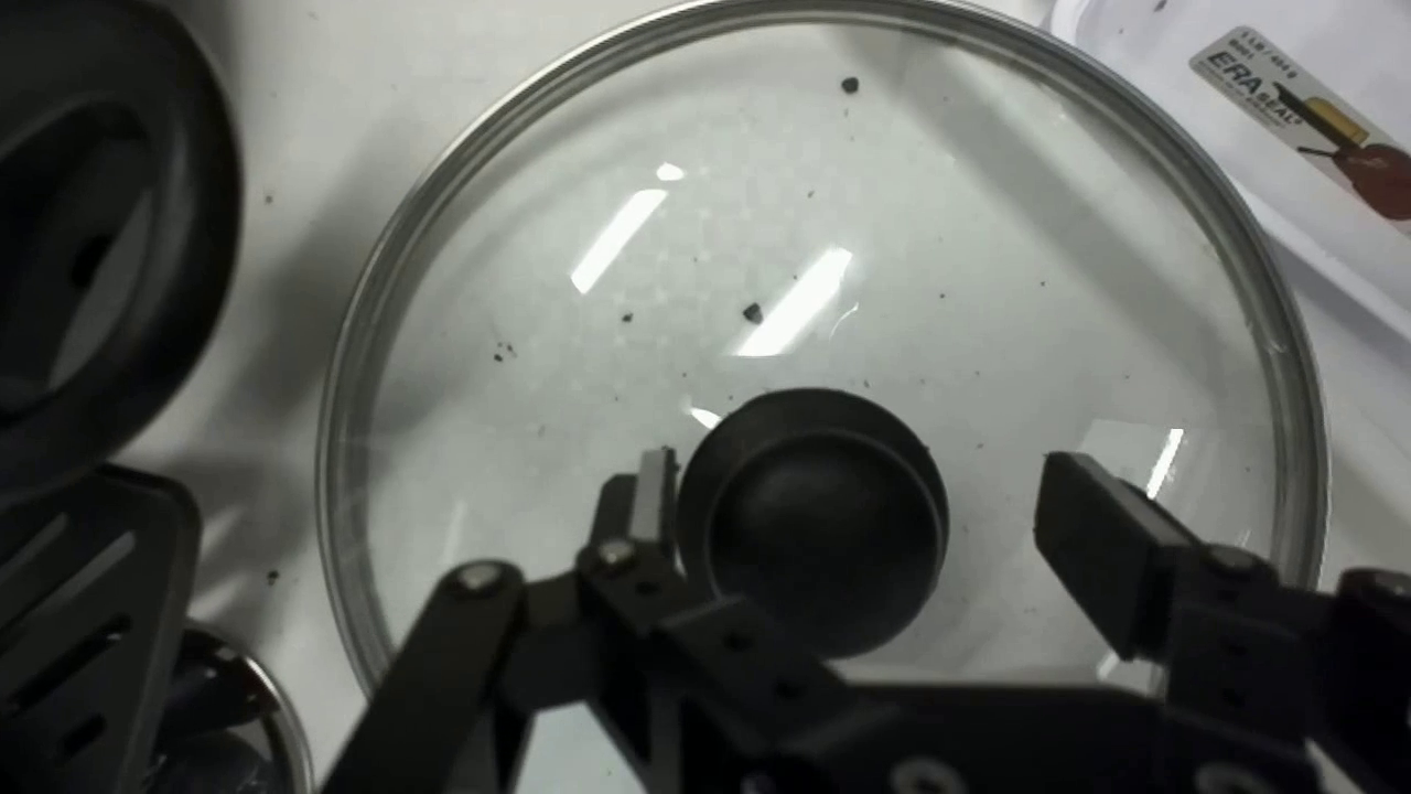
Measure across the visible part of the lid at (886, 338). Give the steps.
Physical span ≈ 23.6 cm
Endpoints: (339, 345), (1303, 334)
Span in pixels = √((1303 − 339)² + (345 − 334)²) = 964 px
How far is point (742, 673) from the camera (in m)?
0.088
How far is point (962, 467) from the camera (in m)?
0.232
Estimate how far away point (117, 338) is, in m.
0.112
